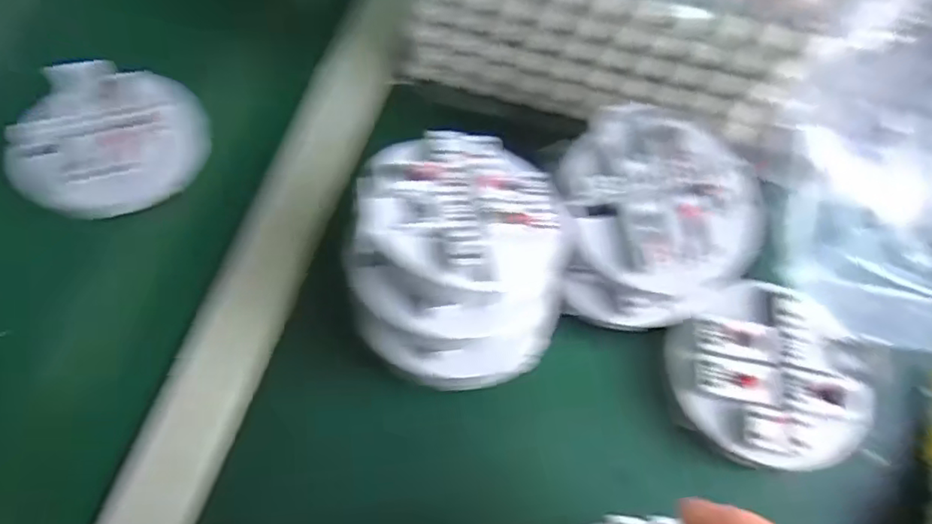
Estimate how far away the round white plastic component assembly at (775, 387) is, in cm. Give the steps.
Edges: (663, 365), (886, 365)
True size ≈ 12.2 cm
Size in pixels = 886 - 663 = 223 px
Focal length ≈ 600 px
Depth = focal length × true size / size in pixels = 600 × 12.2 / 223 = 32.8 cm
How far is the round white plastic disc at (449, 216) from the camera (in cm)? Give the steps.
Edges: (357, 216), (563, 216)
True size ≈ 10.4 cm
Size in pixels = 563 - 357 = 206 px
Depth = focal length × true size / size in pixels = 600 × 10.4 / 206 = 30.3 cm
